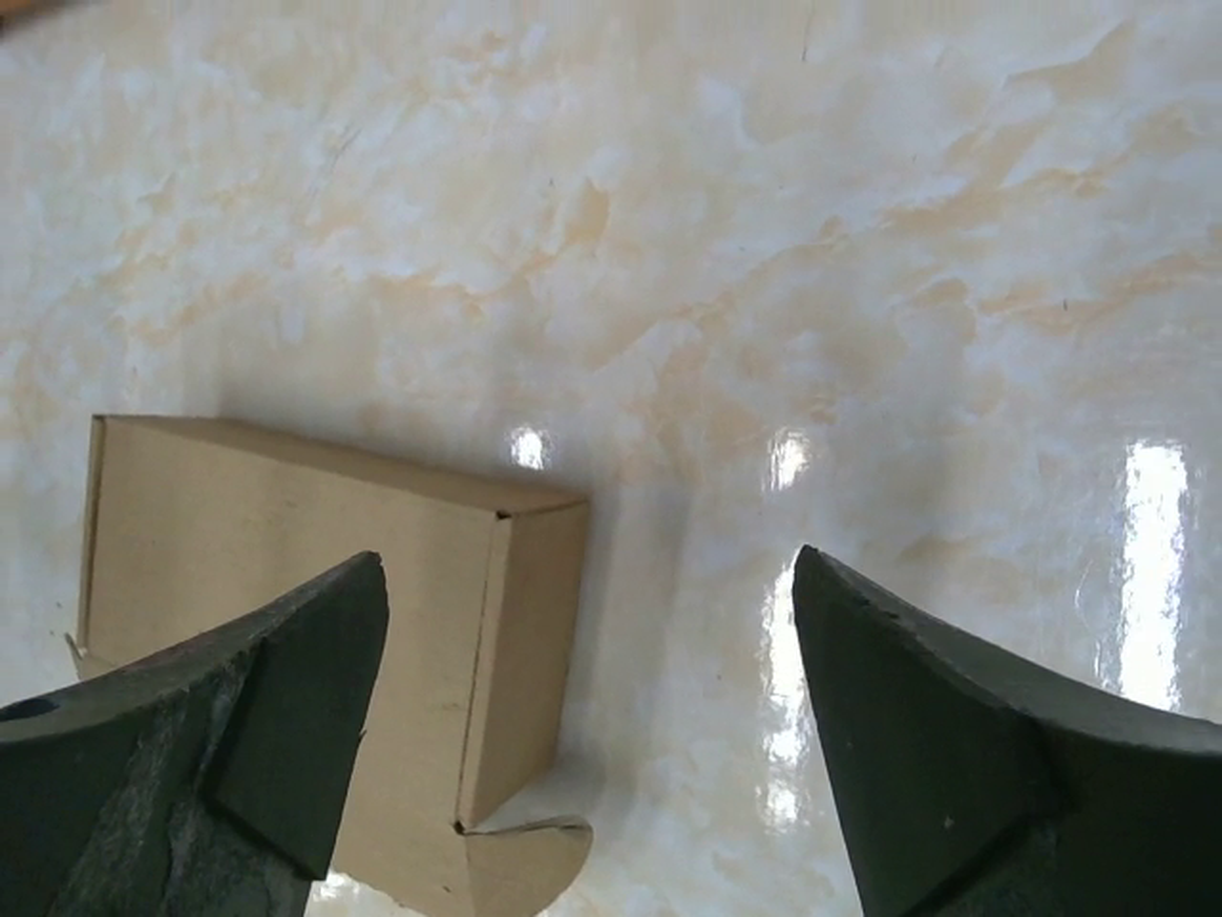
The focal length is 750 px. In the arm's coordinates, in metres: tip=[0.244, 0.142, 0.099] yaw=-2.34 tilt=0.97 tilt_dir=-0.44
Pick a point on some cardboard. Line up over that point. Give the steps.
Cardboard: at (210, 514)
Spot straight below the gripper: (719, 538)
Gap right in the picture ≈ -0.158 m
Gap up in the picture ≈ 0.006 m
Picture right, in the arm's axes = (cos(yaw), sin(yaw)) = (cos(-2.34), sin(-2.34)) = (-0.696, -0.718)
Picture up, in the arm's axes = (-sin(yaw), cos(yaw)) = (0.718, -0.696)
Move = gap right × picture right + gap up × picture up = -0.158 × (-0.696, -0.718) + 0.006 × (0.718, -0.696) = (0.114, 0.109) m
Target = tip + move = (0.244, 0.142) + (0.114, 0.109) = (0.358, 0.251) m
Length of the move = √(0.114² + 0.109²) = 0.158 m
Lined up before the move (within 0.02 m)? 0.158 ≥ 0.02, so no
